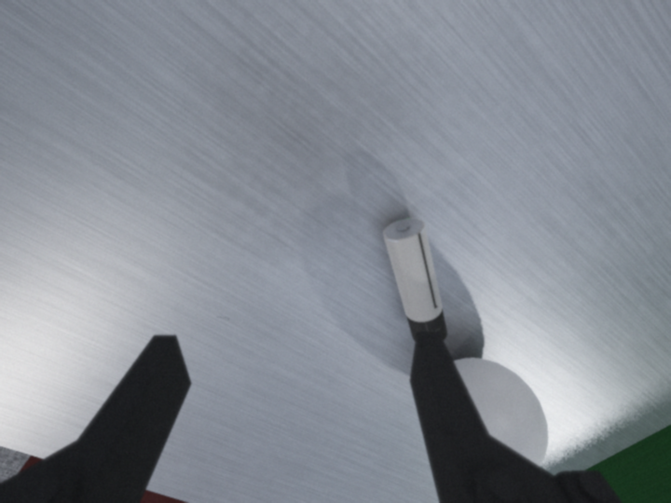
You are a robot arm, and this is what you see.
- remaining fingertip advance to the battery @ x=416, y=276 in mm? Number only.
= 57
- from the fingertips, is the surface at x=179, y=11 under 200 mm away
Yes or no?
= Yes
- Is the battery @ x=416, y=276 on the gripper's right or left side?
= right
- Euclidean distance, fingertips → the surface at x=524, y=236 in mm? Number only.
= 128
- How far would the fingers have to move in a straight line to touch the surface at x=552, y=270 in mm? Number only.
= 146
